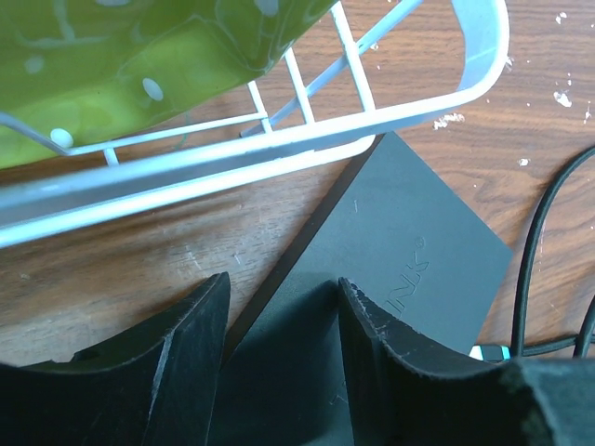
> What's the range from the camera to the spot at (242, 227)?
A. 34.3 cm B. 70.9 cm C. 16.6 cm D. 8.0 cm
C.
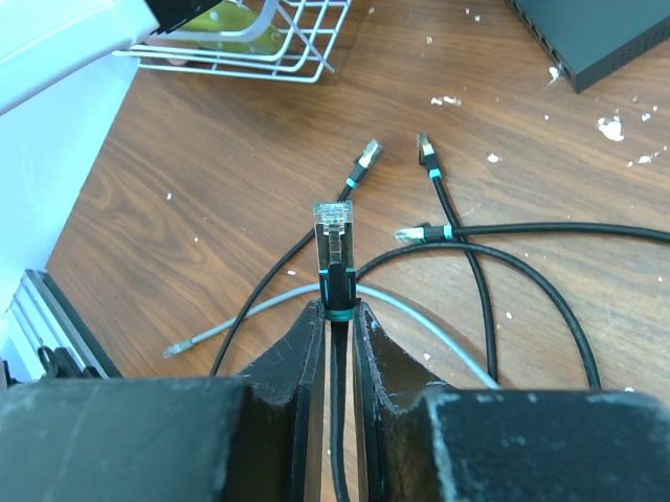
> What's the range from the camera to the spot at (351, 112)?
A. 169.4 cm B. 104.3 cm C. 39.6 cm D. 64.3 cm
C.
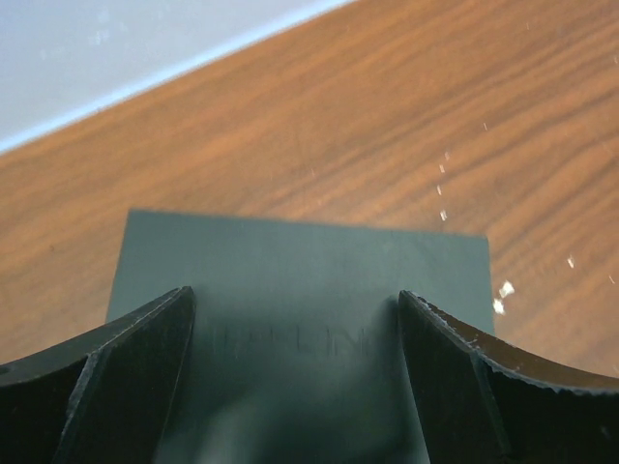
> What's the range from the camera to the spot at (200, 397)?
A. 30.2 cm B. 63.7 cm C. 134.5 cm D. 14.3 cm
D.
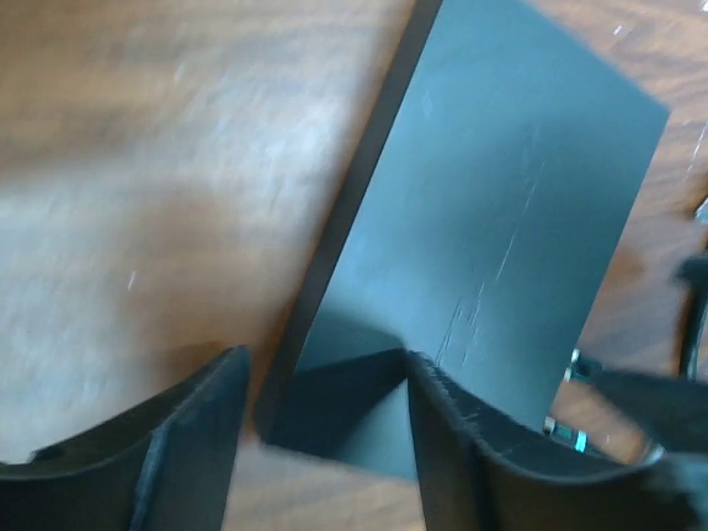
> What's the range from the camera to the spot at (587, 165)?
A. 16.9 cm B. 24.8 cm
A.
